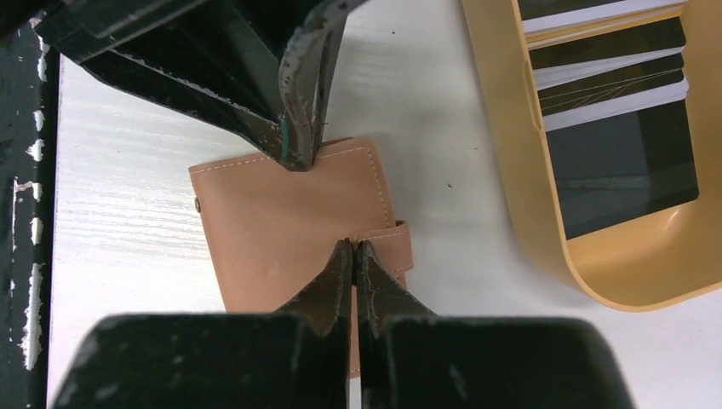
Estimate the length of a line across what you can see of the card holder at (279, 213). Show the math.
True size: about 7.8 cm
Opposite edges: (208, 243), (392, 204)
Apparent size = sqrt((392 - 208)^2 + (243 - 204)^2) = 188 px
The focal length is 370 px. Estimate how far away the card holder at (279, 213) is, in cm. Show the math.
Depth = focal length * true size / apparent size = 370 * 7.8 / 188 = 15.4 cm
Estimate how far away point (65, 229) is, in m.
0.156
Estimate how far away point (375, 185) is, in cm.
15.1
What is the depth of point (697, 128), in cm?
16.9
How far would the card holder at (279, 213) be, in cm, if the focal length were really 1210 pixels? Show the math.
Depth = focal length * true size / apparent size = 1210 * 7.8 / 188 = 50.2 cm
